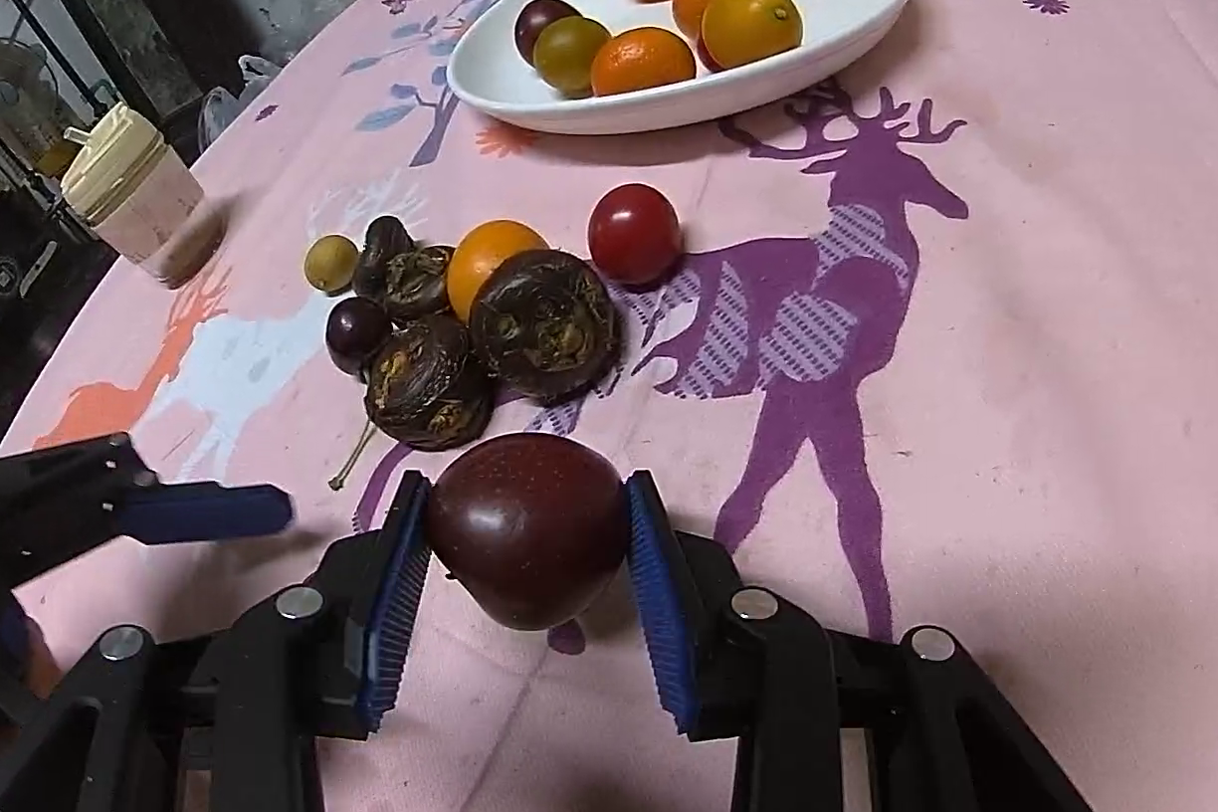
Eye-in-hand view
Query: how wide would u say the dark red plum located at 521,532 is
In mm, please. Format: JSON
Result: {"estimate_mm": 35}
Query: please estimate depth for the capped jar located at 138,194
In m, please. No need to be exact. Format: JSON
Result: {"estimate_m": 0.33}
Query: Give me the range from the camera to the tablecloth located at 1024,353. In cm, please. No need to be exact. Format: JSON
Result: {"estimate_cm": 12}
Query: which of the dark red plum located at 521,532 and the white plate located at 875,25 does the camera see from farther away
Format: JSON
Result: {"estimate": "white plate"}
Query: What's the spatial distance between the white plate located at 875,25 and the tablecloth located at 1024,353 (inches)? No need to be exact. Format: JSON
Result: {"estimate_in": 5}
